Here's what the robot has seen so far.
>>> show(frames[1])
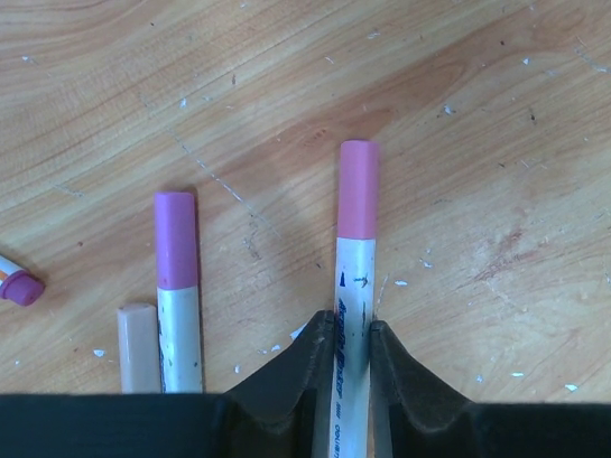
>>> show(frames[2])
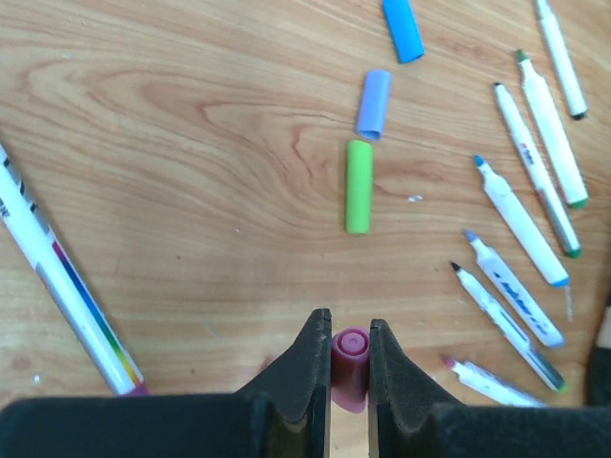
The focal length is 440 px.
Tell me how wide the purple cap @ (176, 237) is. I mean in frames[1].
1.3 centimeters
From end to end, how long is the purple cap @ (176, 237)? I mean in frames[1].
3.1 centimeters
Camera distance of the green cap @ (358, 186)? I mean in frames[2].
19.9 centimeters
